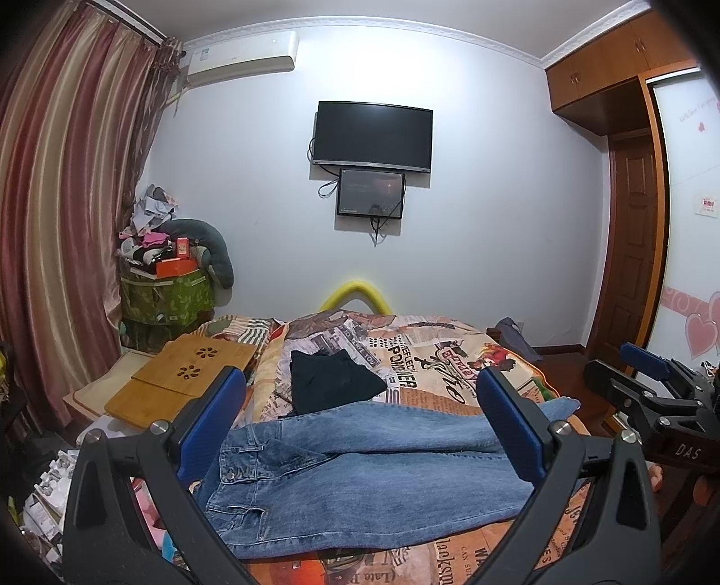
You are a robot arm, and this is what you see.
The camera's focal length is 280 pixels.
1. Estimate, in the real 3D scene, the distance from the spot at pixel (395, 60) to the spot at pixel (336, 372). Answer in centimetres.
About 199.6 cm.
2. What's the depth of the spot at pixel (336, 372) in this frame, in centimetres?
I'd say 74.7 cm.
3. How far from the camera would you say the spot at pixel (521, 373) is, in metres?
It's 0.708 m away.
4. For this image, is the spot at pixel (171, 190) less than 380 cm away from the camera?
yes
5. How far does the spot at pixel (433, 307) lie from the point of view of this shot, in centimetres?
It's 187.1 cm away.
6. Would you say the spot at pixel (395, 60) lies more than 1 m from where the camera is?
yes
